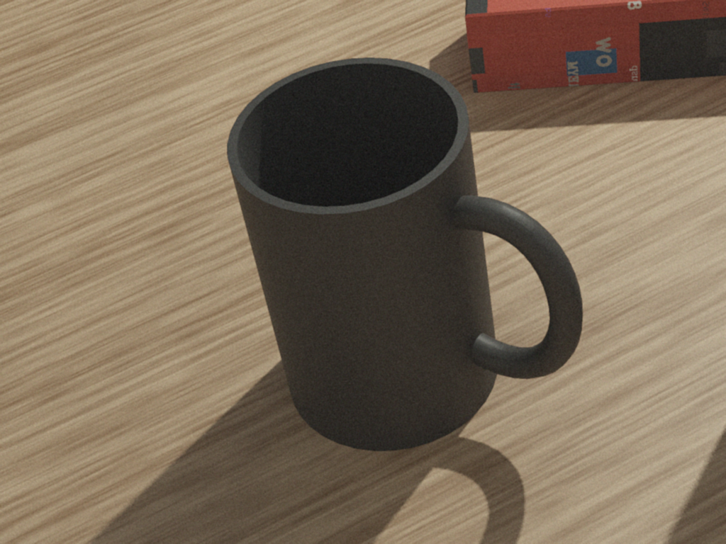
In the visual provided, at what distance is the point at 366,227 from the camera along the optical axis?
16.58 inches

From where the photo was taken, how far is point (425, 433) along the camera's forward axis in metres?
0.48

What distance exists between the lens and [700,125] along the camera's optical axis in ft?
1.90

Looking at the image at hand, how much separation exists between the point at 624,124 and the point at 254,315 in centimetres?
16.3

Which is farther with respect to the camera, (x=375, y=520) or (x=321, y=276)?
(x=375, y=520)

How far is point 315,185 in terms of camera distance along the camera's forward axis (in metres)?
0.49

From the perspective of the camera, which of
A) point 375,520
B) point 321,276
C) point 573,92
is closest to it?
point 321,276

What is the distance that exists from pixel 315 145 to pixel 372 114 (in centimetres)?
2.1

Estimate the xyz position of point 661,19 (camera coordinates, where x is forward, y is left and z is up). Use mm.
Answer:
(582, -113, 96)

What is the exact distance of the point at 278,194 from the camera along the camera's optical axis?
0.48 meters

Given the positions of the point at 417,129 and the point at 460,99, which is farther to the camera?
the point at 417,129

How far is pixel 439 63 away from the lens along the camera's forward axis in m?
0.63

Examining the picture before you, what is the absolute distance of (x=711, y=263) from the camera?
527 millimetres

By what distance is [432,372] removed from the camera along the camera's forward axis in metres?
0.47

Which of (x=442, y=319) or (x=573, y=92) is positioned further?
(x=573, y=92)

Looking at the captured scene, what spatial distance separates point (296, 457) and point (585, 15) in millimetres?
211

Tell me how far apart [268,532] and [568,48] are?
0.23 meters

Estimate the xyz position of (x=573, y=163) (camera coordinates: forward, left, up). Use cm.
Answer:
(57.4, -7.9, 4.1)

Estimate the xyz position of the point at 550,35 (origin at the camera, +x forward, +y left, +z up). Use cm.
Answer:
(59.0, -7.2, 9.1)

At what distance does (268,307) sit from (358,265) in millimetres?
54

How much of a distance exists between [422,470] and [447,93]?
119mm

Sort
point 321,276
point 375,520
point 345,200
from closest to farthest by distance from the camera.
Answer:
point 321,276 < point 375,520 < point 345,200

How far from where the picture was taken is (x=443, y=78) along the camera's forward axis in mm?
453
